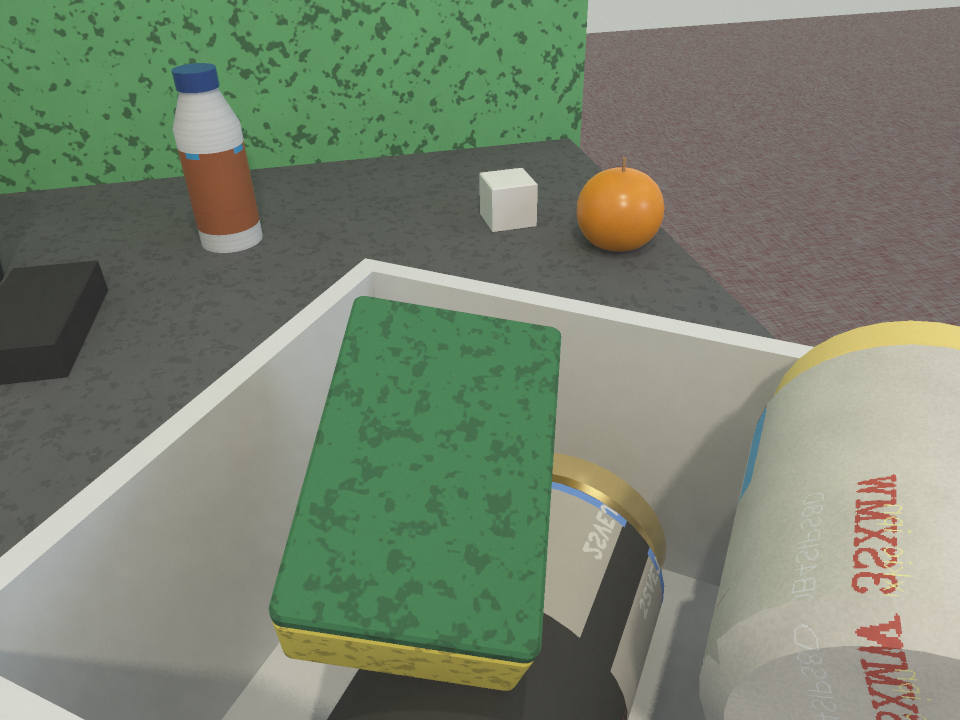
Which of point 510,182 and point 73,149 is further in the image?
point 73,149

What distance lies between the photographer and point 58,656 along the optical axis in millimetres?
193

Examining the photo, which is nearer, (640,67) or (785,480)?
(785,480)

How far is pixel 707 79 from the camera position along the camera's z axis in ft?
11.898

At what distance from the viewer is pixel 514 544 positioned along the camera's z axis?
0.584ft

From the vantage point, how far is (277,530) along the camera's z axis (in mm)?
276

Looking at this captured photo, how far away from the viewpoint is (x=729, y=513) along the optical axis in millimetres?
289

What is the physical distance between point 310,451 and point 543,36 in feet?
1.888

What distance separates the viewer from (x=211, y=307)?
1.689 feet

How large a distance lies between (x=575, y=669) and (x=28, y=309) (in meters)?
0.421

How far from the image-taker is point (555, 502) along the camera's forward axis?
0.244 metres

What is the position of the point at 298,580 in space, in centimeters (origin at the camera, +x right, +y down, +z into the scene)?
(-4.0, 4.9, 16.7)

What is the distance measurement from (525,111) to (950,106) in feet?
10.611

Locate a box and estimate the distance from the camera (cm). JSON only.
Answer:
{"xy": [47, 318], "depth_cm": 45.8}

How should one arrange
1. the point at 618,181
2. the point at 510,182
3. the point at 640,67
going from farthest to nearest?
the point at 640,67 > the point at 510,182 > the point at 618,181

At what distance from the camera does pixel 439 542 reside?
176 millimetres

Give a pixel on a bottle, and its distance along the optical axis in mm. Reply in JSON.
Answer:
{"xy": [214, 162], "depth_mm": 544}

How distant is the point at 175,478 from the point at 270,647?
104mm

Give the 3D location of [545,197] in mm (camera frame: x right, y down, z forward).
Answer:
(58, -143, 661)
